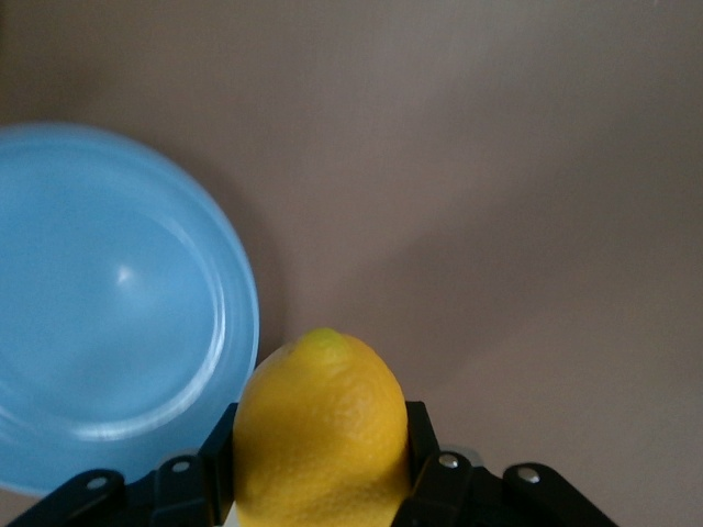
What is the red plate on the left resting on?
The plate on the left is blue, not red, and it's resting on a plain brownish surface.

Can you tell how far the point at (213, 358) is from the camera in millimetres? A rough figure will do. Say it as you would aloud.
Two hundred thirty-four millimetres

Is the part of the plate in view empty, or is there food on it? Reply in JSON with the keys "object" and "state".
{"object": "plate", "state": "empty"}

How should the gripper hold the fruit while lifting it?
Grip it firmly enough that it doesn't slip, but not so hard that it bruises the skin.

